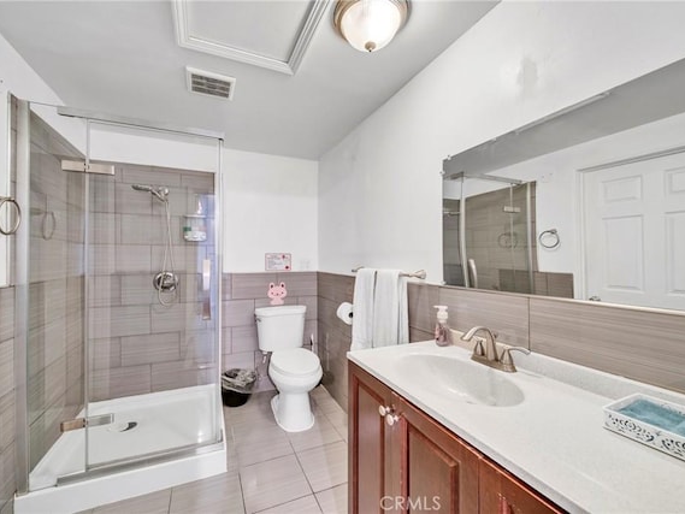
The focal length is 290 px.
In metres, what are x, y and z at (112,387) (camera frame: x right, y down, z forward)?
(-1.73, 0.98, 2.18)

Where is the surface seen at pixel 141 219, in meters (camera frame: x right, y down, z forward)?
(-1.53, -0.28, 2.21)

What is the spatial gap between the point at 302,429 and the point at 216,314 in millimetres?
1049

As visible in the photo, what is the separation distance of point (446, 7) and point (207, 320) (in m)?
2.38

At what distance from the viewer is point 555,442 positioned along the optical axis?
617 millimetres

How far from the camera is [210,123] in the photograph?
86.8 inches

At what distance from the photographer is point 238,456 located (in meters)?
1.82

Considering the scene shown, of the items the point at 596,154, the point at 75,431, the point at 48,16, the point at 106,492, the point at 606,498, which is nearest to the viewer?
the point at 606,498

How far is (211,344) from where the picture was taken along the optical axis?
2240 millimetres

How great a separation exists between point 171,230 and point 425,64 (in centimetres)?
208

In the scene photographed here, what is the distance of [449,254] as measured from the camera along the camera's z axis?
137 centimetres

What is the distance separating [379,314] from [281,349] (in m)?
1.21

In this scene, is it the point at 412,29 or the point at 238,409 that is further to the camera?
the point at 238,409

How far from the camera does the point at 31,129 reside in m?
1.47

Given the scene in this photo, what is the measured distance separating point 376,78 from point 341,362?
2004mm

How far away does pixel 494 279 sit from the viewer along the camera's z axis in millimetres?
1177

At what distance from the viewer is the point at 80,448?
1.70m

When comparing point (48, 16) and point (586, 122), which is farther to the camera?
point (48, 16)

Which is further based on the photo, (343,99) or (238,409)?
(238,409)

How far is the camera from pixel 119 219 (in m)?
2.16

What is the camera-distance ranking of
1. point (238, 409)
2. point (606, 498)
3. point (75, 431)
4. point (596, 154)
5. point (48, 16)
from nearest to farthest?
point (606, 498), point (596, 154), point (48, 16), point (75, 431), point (238, 409)

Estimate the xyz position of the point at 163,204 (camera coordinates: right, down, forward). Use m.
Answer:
(-1.38, -0.41, 2.23)

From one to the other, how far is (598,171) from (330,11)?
114 cm
